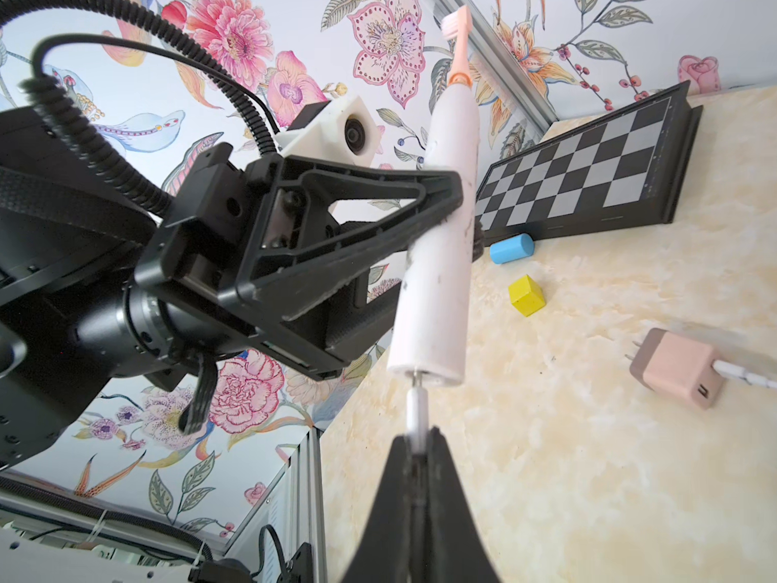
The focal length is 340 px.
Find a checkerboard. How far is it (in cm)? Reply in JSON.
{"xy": [601, 178], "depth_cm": 39.5}
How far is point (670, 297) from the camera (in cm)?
29.9
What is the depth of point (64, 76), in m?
0.472
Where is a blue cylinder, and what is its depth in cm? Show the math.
Position in the image: (512, 249)
Edge pixels: (490, 255), (533, 242)
Apparent size = sqrt((533 - 490)^2 + (255 - 242)^2) = 45 px
True size: about 6.3 cm
Depth = focal length * true size / apparent size = 340 * 6.3 / 45 = 47.6 cm
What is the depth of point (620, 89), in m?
0.508
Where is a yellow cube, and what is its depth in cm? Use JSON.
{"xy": [526, 292], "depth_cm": 39.6}
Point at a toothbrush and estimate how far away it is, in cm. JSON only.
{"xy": [427, 358], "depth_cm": 9.7}
